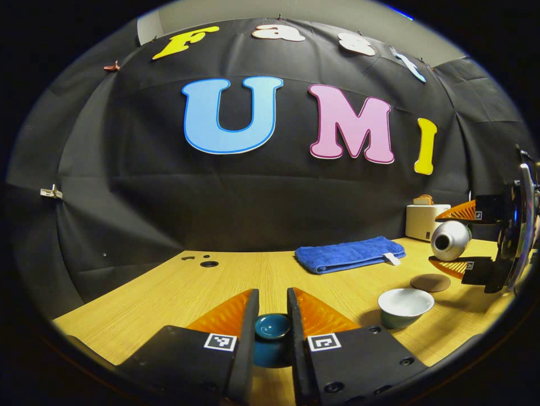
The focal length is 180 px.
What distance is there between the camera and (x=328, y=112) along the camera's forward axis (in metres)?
0.51

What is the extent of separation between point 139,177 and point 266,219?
18.20 inches

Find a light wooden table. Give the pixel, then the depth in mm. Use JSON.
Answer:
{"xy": [250, 277], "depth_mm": 405}

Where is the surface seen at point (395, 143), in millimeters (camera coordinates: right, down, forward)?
(511, -277, 568)

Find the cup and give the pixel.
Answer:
[405, 306]

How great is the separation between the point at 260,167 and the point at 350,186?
32.3 cm

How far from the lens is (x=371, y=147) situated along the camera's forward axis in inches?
22.10

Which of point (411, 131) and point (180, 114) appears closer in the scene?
point (180, 114)

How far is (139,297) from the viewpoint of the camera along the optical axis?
23.1cm

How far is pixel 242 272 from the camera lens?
440mm

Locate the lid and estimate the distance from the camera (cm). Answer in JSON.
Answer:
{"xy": [272, 326], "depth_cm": 8.6}

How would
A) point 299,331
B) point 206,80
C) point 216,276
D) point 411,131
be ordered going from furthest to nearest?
point 411,131 → point 206,80 → point 216,276 → point 299,331

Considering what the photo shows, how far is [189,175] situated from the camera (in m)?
0.51

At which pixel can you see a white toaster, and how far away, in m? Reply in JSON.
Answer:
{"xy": [425, 220], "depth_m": 0.546}

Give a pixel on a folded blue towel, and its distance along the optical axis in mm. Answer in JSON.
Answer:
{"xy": [348, 254], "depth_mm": 478}

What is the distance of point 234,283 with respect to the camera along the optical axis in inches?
14.30

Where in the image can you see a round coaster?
[430,282]

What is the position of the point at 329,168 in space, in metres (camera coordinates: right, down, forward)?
(0.197, -0.132, 0.569)

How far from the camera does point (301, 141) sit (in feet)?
1.76

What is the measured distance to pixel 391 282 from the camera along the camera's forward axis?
295 mm

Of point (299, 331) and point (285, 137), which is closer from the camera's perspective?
point (299, 331)

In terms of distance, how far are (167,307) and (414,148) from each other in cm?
101.9

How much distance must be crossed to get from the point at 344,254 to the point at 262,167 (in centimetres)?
38.8
